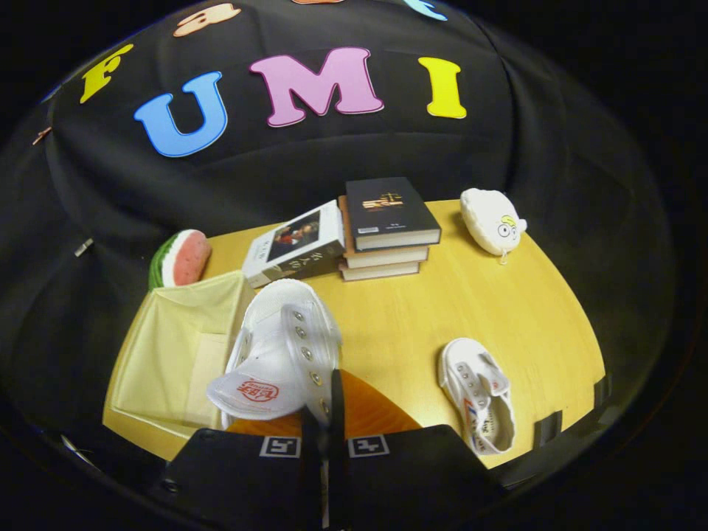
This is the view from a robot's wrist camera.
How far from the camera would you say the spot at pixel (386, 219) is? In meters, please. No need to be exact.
0.46 meters

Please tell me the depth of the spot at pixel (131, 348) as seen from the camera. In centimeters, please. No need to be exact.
23 centimeters

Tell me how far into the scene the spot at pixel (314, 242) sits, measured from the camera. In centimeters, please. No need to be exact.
46 centimeters

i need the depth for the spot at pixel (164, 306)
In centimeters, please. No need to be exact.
31 centimeters

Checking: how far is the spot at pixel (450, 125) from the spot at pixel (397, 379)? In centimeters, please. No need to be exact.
87 centimeters

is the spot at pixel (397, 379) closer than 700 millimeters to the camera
Yep

